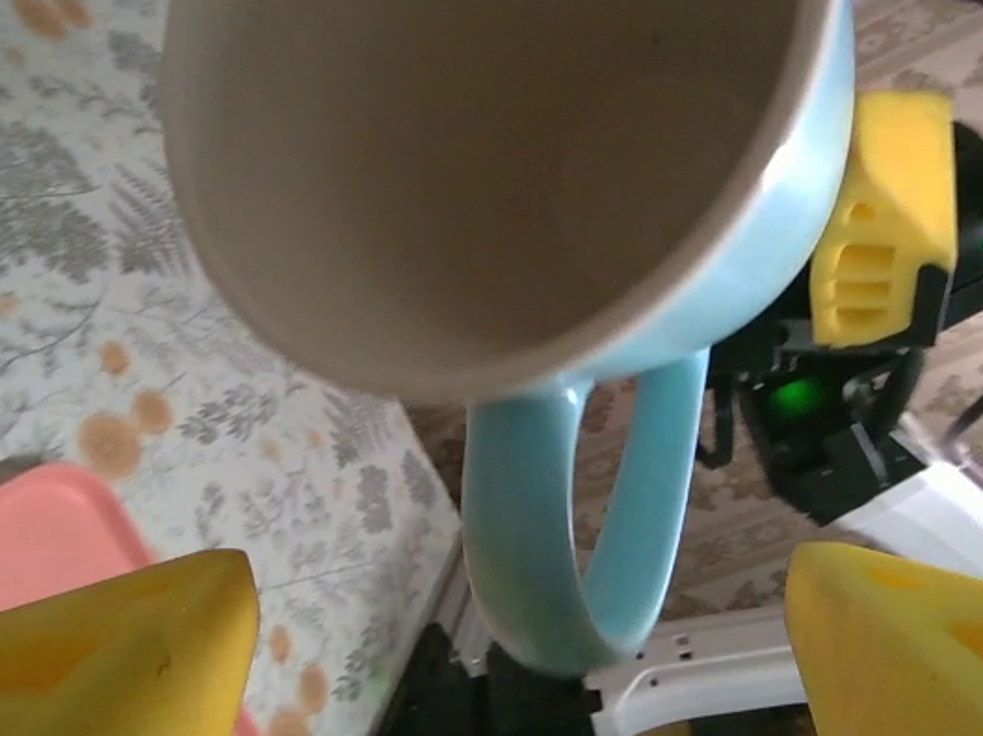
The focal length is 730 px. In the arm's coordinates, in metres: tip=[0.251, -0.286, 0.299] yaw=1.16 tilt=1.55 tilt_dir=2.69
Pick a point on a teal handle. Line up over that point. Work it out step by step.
Teal handle: pixel (562, 623)
Going straight down, the gripper lands: left of the picture
Error right in the picture ≈ -0.001 m
Error up in the picture ≈ -0.010 m
Picture right, in the arm's axes = (cos(yaw), sin(yaw)) = (cos(1.16), sin(1.16)) = (0.399, 0.917)
Picture up, in the arm's axes = (-sin(yaw), cos(yaw)) = (-0.917, 0.399)
Move = error right · picture right + error up · picture up = -0.001 · (0.399, 0.917) + (-0.010) · (-0.917, 0.399) = (0.009, -0.005) m
Target = tip + move = (0.251, -0.286) + (0.009, -0.005) = (0.260, -0.291) m
Length of the move = √(0.009² + (-0.005)²) = 0.010 m
Lined up already (within 0.02 m)? 0.010 < 0.02, so yes
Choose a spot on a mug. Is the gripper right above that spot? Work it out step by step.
Mug: pixel (508, 125)
Going straight down, the gripper lands: left of the picture
Error right in the picture ≈ -0.035 m, after correcting for the viewing angle (in raw pixels, the point is right of the landing spot)
Error up in the picture ≈ 0.069 m
Picture right, in the arm's axes = (cos(yaw), sin(yaw)) = (cos(1.16), sin(1.16)) = (0.399, 0.917)
Picture up, in the arm's axes = (-sin(yaw), cos(yaw)) = (-0.917, 0.399)
Move = error right · picture right + error up · picture up = -0.035 · (0.399, 0.917) + 0.069 · (-0.917, 0.399) = (-0.077, -0.005) m
Target = tip + move = (0.251, -0.286) + (-0.077, -0.005) = (0.174, -0.291) m
Length of the move = √((-0.077)² + (-0.005)²) = 0.077 m
Lined up (within 0.02 m)? 0.077 ≥ 0.02, so no
